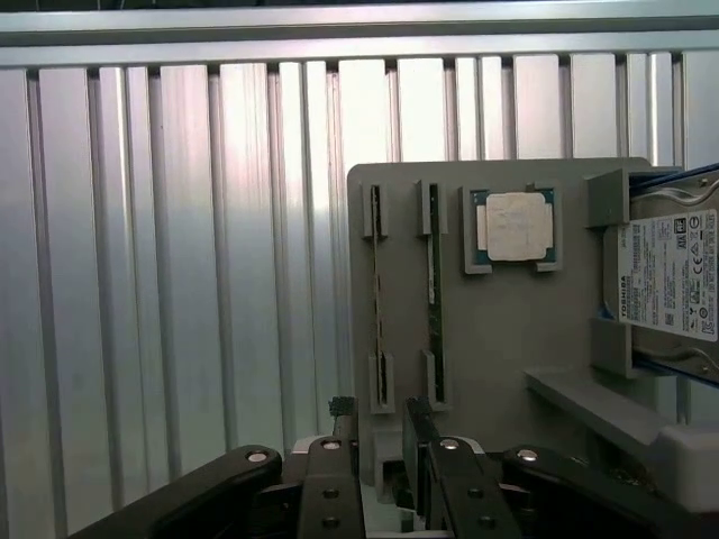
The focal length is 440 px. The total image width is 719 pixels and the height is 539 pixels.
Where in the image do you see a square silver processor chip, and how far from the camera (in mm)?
(517, 225), 281 mm

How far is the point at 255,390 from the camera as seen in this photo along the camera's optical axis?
300 mm

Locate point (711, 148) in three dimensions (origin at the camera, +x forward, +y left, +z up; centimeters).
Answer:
(30.5, -24.6, 8.8)

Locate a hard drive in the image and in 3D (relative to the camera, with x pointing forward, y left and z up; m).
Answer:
(673, 274), at (0.227, -0.164, 0.000)

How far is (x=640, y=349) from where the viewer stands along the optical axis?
0.256 meters

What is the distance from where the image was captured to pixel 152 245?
0.972 feet

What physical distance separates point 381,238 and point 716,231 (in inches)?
6.86

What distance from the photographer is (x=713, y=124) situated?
1.000 feet

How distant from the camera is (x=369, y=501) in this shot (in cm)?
30.0

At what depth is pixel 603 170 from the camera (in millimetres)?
296

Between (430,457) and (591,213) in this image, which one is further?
(591,213)

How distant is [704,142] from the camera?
30.5 cm

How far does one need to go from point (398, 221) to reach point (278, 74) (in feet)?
0.429

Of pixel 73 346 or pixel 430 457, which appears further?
pixel 73 346

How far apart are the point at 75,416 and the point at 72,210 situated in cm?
13.9

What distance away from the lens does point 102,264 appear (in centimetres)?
29.6

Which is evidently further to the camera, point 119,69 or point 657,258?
point 119,69

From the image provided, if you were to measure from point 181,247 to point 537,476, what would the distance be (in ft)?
0.867

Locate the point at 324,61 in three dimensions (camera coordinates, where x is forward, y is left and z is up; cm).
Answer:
(29.7, 2.3, 14.5)
